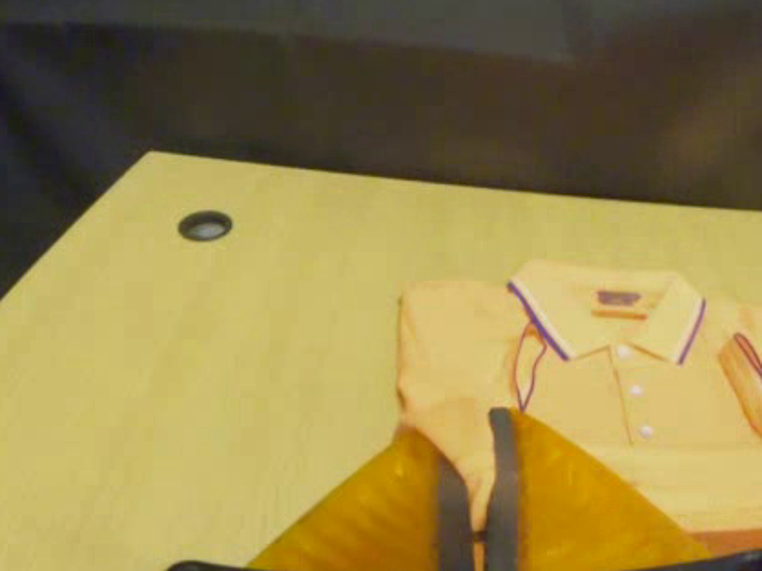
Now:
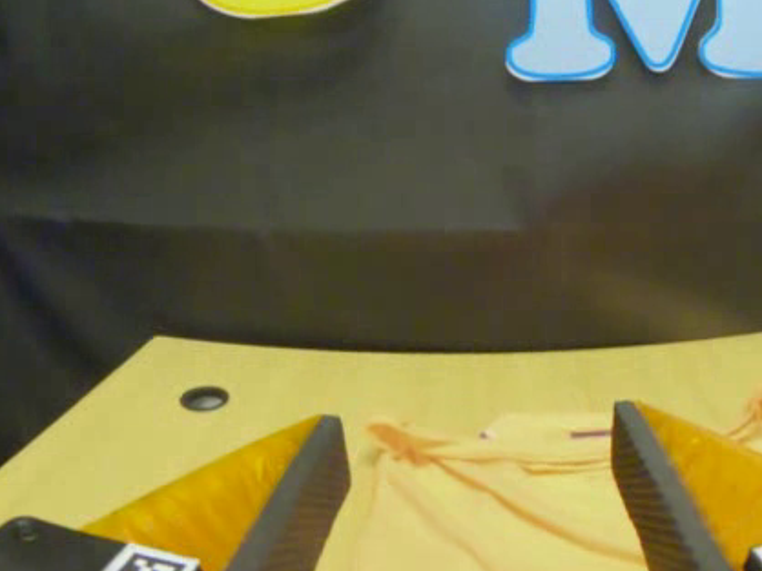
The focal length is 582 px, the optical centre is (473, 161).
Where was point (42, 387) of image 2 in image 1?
[21, 215]
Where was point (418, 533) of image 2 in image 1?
[449, 389]
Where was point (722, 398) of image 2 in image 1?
[736, 270]
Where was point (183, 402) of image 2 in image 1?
[181, 230]
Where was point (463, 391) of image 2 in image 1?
[484, 231]
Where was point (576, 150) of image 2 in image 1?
out of view
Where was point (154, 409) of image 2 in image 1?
[149, 239]
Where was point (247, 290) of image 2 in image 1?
[258, 107]
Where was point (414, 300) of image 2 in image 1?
[440, 129]
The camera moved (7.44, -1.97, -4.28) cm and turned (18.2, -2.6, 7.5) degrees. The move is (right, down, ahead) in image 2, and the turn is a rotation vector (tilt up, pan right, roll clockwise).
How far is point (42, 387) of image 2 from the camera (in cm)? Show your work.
In image 1: (21, 215)
Lens distortion: too large to triangulate
Depth by eye ≈ 72.3 cm
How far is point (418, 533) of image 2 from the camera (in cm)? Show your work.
In image 1: (449, 389)
Lens distortion: too large to triangulate
Depth by eye ≈ 36.2 cm
